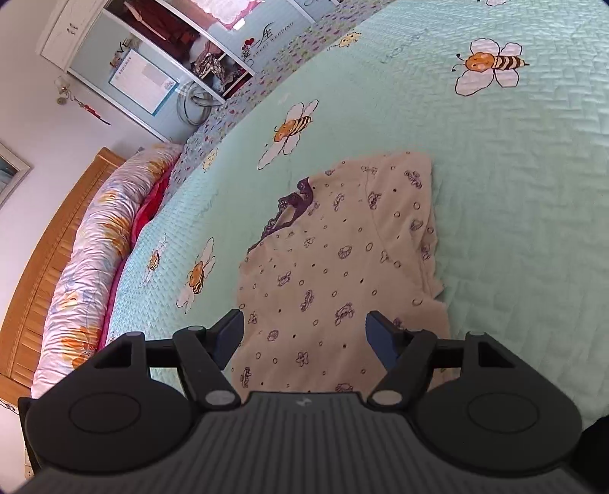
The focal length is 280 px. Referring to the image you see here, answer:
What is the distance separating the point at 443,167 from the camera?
0.225m

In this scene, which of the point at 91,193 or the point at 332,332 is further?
the point at 91,193

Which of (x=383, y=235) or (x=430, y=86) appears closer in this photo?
(x=383, y=235)

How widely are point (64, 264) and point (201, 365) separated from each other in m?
1.540

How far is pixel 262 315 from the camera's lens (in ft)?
0.880

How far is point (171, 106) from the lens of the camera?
2106 mm

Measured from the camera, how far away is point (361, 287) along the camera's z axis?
0.645 feet

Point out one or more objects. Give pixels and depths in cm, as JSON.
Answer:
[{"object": "garment", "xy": [335, 274], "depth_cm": 22.5}]

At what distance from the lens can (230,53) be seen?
184.8 centimetres

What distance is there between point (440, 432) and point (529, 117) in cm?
26.6

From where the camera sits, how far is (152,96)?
1994 millimetres

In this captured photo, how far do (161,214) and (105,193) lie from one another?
15.46 inches

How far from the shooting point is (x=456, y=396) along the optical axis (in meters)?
0.051

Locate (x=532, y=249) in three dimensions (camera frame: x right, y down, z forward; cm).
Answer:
(14.7, 0.0, 14.1)

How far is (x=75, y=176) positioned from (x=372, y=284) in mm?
2055

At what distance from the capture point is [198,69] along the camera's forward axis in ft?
6.403

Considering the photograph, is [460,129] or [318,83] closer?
[460,129]

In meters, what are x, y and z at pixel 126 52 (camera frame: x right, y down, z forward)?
(-1.534, -1.680, 1.618)
